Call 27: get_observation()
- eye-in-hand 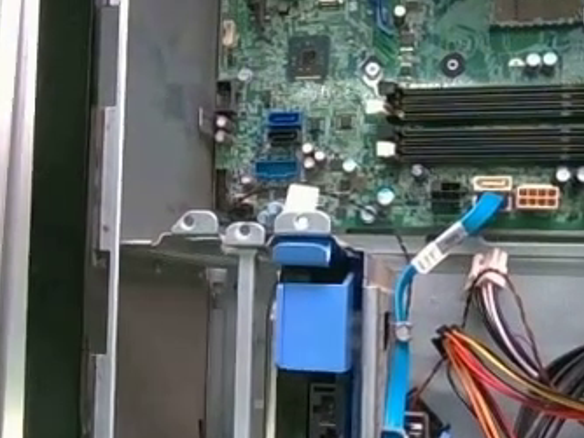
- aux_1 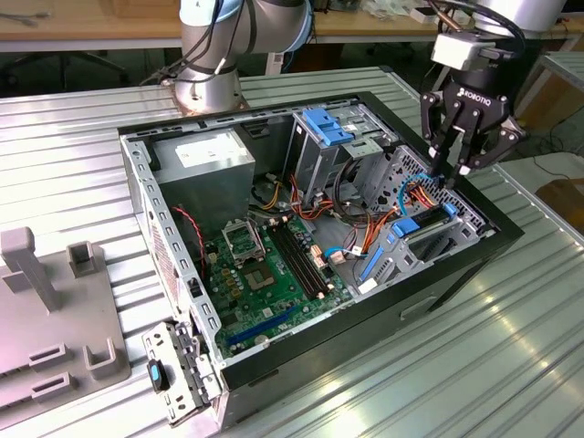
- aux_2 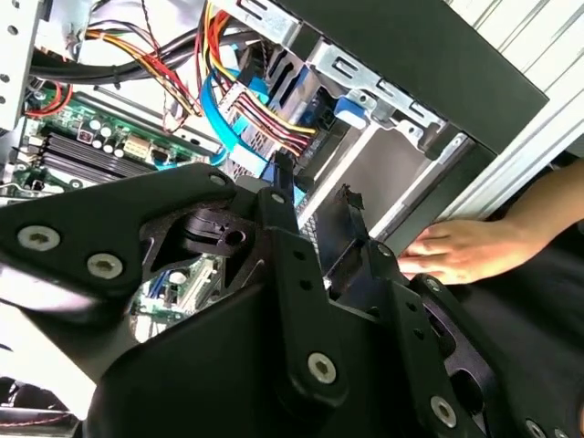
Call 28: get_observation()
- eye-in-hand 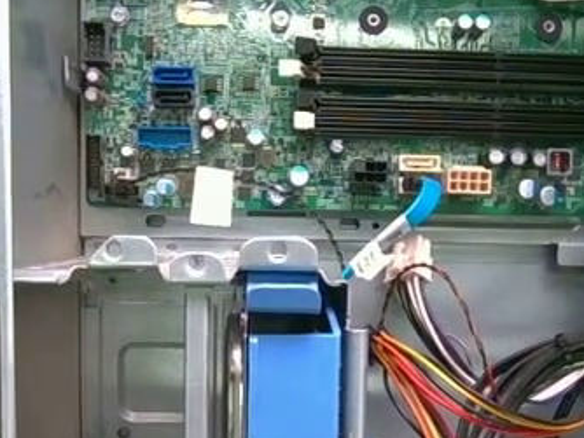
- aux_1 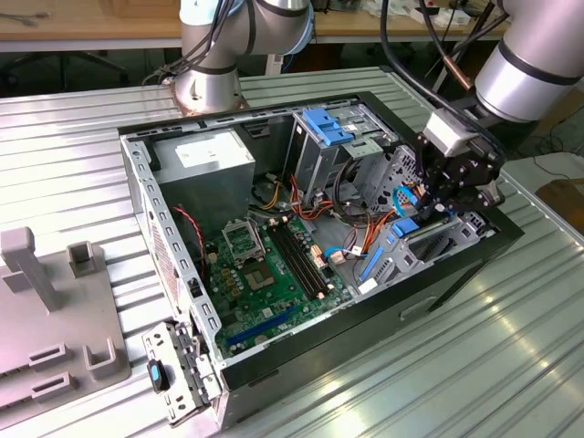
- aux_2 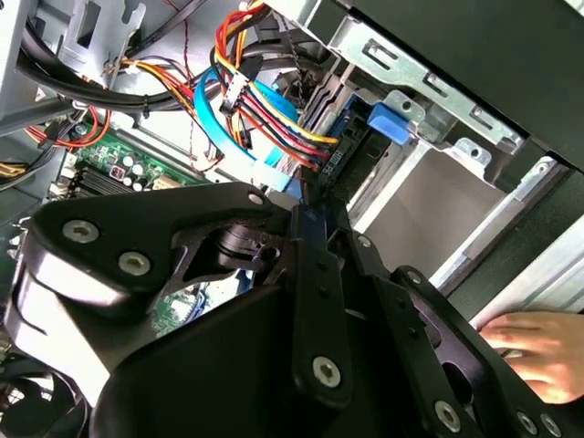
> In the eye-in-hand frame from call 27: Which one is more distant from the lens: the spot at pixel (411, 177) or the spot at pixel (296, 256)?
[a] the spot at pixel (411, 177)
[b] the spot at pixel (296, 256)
a
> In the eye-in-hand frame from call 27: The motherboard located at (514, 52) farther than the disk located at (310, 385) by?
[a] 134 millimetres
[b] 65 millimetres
a
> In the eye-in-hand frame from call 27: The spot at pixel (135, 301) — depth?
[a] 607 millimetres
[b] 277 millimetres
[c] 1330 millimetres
b
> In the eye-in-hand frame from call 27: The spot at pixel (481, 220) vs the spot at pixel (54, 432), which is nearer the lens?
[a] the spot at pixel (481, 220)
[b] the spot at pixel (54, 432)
b
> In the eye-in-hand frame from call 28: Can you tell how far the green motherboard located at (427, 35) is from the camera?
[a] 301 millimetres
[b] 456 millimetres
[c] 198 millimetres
a
